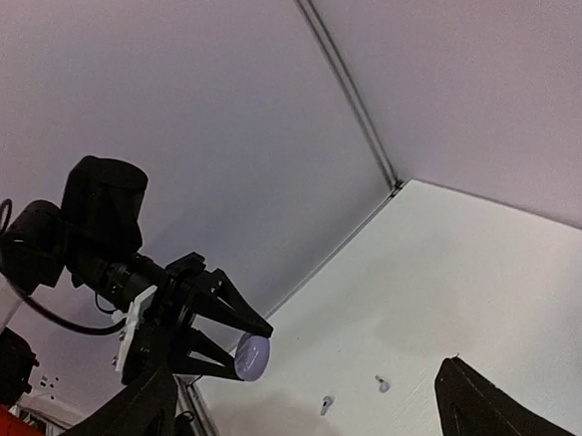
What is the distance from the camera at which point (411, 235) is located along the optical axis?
0.68m

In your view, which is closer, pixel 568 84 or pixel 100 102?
pixel 568 84

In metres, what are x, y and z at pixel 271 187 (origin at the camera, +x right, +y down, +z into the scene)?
(-0.040, -0.063, 0.702)

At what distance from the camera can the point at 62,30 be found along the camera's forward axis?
1.370 ft

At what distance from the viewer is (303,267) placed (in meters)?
0.80

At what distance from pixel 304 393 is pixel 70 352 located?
0.48m

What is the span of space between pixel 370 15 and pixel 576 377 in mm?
666

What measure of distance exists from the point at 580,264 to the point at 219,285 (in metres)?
0.54

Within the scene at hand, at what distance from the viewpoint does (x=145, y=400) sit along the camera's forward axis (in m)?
0.08

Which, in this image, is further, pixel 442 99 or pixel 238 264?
pixel 238 264

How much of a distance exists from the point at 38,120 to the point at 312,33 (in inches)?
22.01

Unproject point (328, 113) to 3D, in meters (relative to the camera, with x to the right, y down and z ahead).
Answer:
(0.081, -0.228, 0.721)

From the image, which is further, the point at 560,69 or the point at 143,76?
the point at 143,76

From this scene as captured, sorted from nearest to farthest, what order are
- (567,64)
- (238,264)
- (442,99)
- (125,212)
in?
(125,212)
(567,64)
(442,99)
(238,264)

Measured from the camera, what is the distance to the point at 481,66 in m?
0.43

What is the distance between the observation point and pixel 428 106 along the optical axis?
587mm

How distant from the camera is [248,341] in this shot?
0.28 m

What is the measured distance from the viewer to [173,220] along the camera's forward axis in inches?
24.40

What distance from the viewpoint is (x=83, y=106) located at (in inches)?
18.86

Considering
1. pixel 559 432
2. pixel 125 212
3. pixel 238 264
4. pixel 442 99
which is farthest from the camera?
pixel 238 264

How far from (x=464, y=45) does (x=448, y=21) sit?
0.04 metres

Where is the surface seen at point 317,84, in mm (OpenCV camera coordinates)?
(55, -285, 686)

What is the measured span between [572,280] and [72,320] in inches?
35.34
